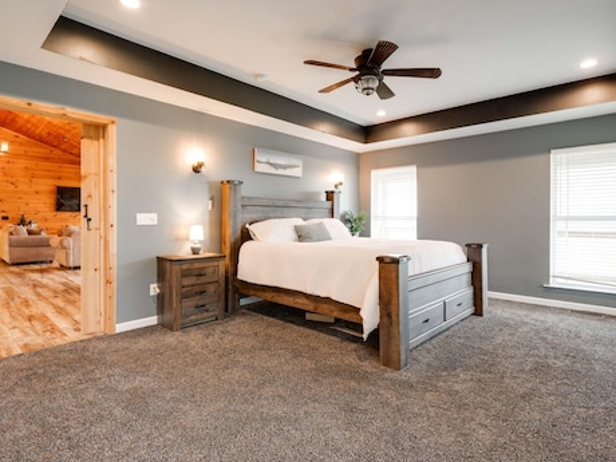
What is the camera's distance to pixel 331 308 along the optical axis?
10.3 ft

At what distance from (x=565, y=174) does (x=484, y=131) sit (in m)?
1.15

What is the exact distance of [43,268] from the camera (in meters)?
7.41

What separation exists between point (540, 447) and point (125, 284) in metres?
3.48

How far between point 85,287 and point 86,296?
93 mm

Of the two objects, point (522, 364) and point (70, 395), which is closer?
point (70, 395)

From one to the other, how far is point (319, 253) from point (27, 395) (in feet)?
7.60

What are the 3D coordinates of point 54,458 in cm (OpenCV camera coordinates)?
(-117, 105, 162)

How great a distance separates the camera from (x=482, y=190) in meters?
5.16

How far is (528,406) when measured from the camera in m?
2.14

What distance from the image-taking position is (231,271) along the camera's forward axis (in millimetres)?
4161

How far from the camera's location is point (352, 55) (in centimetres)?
336

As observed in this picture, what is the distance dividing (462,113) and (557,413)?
3.87 m

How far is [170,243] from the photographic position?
3.89 metres

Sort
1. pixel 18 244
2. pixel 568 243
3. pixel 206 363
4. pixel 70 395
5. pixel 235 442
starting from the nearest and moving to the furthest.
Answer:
pixel 235 442 < pixel 70 395 < pixel 206 363 < pixel 568 243 < pixel 18 244

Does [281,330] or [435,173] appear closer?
[281,330]

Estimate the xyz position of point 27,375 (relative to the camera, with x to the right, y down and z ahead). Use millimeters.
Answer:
(-1978, 1019, 2474)

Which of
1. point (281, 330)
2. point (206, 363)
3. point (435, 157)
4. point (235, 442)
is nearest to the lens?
point (235, 442)

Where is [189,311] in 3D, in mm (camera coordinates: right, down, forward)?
(-1204, 814, 3587)

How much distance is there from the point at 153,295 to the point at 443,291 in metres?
2.94

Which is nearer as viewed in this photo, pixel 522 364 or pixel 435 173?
pixel 522 364

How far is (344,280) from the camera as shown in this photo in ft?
9.95

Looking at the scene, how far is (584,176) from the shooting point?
446 cm
